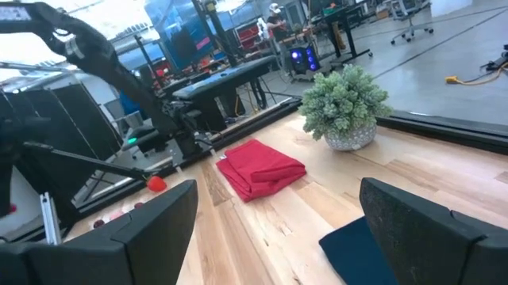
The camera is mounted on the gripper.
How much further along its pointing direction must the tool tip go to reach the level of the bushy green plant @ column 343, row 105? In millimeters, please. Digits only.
301
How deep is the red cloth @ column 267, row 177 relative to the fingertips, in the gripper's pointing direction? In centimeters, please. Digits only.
31.4
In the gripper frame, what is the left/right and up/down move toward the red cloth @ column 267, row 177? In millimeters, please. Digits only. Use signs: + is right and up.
11, -163
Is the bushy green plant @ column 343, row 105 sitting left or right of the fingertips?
right
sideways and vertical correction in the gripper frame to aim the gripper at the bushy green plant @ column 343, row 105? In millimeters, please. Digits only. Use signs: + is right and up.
127, -30
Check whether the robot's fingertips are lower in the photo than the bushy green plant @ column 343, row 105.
yes
